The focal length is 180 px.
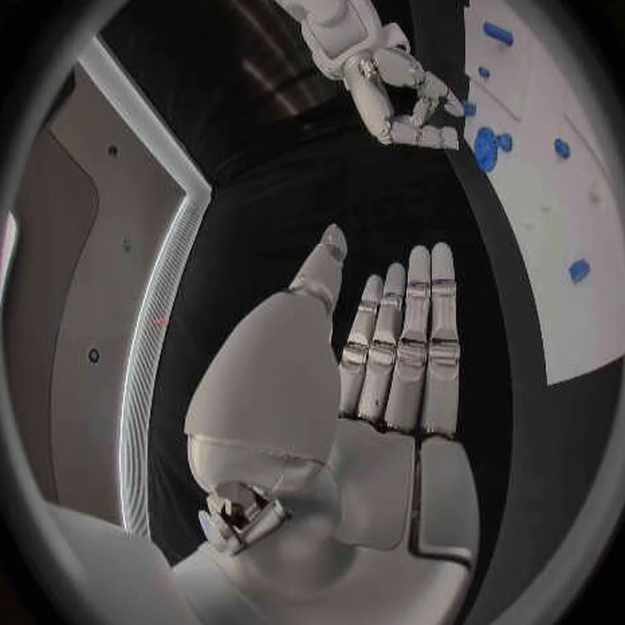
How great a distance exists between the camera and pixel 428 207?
1.963 ft

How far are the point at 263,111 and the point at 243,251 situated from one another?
30.95 inches

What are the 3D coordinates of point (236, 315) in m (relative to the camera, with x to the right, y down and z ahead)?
(-0.357, 0.013, 0.822)

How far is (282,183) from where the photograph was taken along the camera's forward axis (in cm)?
100.7

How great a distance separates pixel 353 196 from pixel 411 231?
0.991ft

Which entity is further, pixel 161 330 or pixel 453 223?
pixel 161 330

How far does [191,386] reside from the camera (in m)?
0.80

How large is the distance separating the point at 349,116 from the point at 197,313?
1331 millimetres

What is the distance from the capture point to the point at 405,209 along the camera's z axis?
0.64 meters

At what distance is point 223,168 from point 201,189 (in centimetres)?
23.5

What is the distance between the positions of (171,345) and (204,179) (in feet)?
3.78

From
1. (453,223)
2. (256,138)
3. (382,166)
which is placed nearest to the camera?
(453,223)

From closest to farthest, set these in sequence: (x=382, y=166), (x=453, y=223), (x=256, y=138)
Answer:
1. (x=453, y=223)
2. (x=382, y=166)
3. (x=256, y=138)

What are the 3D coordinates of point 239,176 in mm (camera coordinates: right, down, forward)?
(-613, -902, 1295)

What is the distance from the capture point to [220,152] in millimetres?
1144

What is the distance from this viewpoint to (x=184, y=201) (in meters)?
1.15

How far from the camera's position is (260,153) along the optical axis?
115.7 centimetres

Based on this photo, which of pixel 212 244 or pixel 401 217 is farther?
pixel 212 244

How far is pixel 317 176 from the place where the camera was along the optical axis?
35.55 inches

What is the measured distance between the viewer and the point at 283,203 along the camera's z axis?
0.94m

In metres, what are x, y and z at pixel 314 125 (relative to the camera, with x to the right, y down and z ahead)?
(0.005, -0.978, 0.957)

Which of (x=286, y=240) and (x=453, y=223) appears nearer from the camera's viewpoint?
(x=453, y=223)

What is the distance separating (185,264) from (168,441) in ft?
3.25
